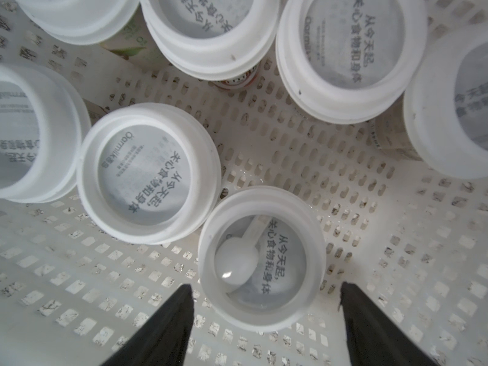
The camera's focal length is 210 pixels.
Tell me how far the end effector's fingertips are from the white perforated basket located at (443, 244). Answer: ~5 in
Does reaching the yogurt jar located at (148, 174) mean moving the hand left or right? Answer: Left
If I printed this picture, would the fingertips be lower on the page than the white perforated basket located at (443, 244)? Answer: Yes
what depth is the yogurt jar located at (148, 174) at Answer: ~4 in
